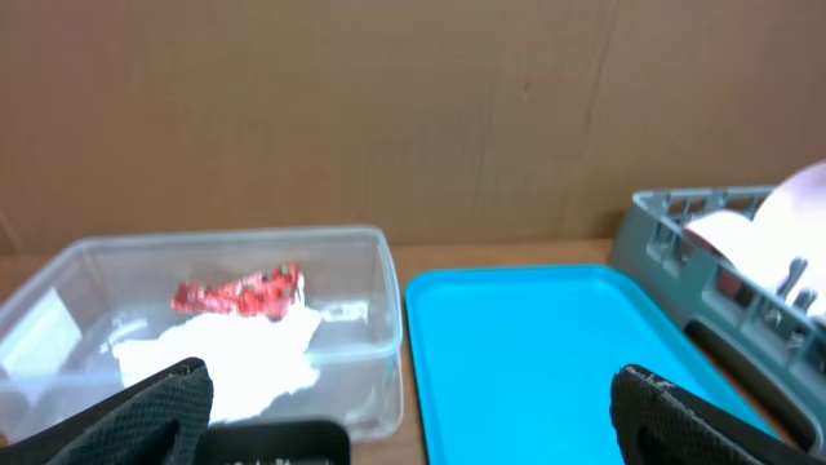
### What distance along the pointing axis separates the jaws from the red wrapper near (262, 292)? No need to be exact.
approx. 12 in

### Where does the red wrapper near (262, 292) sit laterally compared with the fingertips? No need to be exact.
7 in to the left

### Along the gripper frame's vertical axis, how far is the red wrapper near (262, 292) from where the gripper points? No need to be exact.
8 in down

